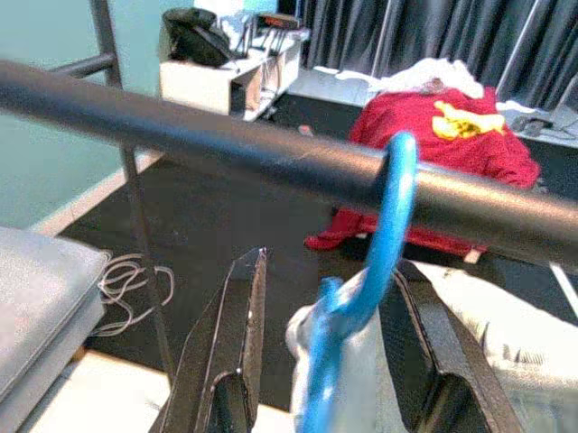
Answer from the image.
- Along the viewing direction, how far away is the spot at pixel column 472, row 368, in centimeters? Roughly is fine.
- 7cm
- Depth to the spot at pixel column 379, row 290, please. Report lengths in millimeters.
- 70mm
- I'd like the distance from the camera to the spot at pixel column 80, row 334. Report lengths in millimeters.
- 860mm
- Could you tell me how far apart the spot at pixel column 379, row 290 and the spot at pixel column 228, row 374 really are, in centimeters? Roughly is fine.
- 3cm
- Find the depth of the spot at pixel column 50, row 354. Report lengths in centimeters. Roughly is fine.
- 76cm
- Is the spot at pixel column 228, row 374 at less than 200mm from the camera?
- yes
